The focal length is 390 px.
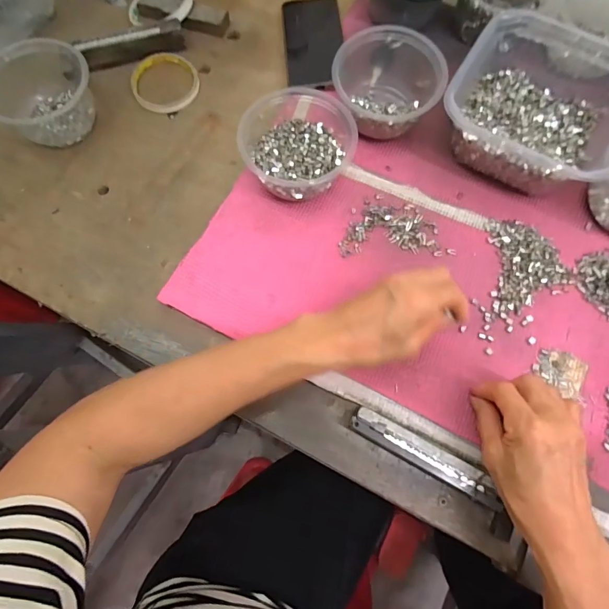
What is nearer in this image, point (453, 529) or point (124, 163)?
point (453, 529)

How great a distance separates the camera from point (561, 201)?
0.426 metres

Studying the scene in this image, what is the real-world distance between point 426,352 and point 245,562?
1.120 feet

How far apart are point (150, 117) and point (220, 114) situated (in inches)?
3.40

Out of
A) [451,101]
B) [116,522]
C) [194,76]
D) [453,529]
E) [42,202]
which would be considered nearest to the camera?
[453,529]

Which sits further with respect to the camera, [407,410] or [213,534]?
[213,534]

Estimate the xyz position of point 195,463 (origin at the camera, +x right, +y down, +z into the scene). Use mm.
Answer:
(-276, 401, 990)

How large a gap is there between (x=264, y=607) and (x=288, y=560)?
0.088 metres

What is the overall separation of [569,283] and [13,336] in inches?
35.00

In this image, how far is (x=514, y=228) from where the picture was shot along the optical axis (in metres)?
0.415

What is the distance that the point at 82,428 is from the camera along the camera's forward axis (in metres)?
0.279

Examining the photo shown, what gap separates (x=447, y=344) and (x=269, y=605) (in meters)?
0.333

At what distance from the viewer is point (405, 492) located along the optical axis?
34.8cm

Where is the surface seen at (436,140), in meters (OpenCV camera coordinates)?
(0.151, -0.188, 0.451)

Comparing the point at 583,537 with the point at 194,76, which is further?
the point at 194,76

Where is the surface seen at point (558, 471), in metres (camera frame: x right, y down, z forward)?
(0.176, 0.116, 0.273)

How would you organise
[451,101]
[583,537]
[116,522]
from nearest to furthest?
1. [583,537]
2. [451,101]
3. [116,522]

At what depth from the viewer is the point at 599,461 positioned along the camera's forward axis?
0.348 meters

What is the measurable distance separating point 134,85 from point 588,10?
1.861ft

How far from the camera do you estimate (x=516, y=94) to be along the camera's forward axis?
1.479ft

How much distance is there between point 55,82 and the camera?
45.6 cm

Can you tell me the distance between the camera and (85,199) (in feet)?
1.450

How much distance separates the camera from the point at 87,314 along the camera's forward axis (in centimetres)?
39.9
